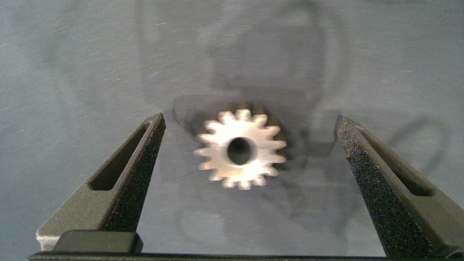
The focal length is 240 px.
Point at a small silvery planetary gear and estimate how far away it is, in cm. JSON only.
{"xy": [239, 130], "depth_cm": 11.3}
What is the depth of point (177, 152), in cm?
14.6
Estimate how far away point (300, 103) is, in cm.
13.3
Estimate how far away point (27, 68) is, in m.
0.14
